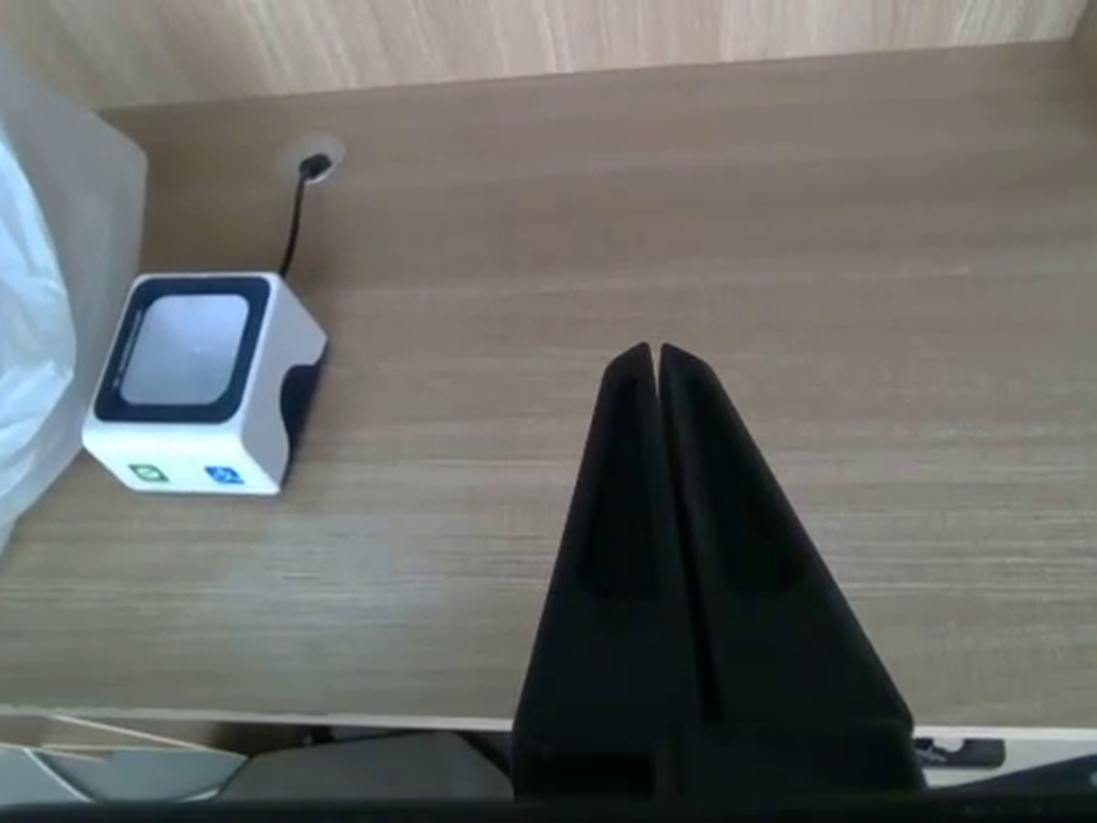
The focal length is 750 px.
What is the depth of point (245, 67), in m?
0.60
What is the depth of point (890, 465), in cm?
40.5
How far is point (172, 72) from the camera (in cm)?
60.4
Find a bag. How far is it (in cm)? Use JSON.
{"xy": [55, 163], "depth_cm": 43.1}
